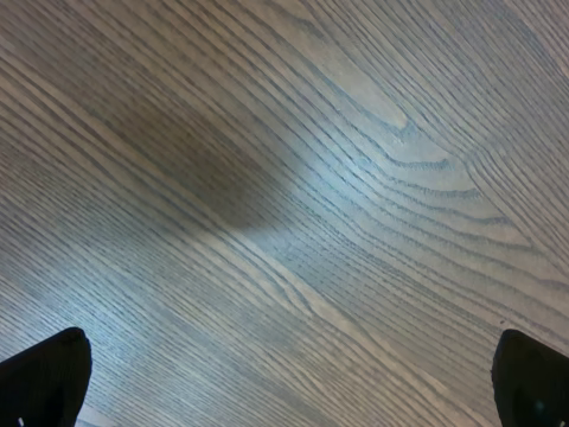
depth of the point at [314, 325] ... 10 inches.
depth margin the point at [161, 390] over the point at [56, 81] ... 2 inches.
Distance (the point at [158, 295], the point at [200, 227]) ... 2 inches.
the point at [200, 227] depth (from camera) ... 10 inches.
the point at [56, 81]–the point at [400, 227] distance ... 9 inches.
